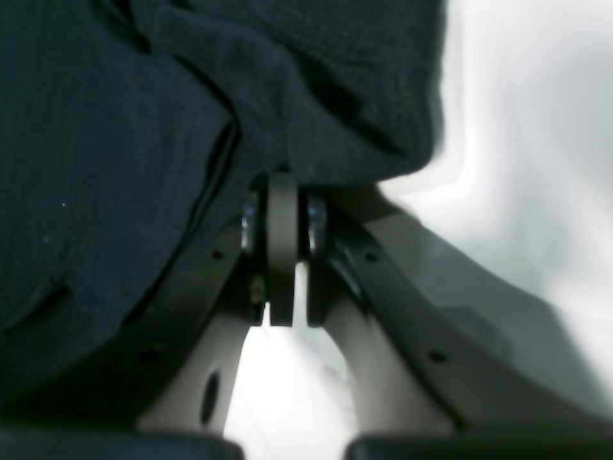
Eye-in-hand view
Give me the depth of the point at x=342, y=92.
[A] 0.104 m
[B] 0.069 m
[A] 0.104 m
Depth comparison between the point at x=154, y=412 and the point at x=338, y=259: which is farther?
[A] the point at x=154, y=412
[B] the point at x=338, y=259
[B] the point at x=338, y=259
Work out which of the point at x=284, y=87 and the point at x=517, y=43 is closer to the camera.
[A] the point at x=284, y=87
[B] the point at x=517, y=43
[B] the point at x=517, y=43
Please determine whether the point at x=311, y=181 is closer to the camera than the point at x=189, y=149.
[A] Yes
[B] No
[A] Yes
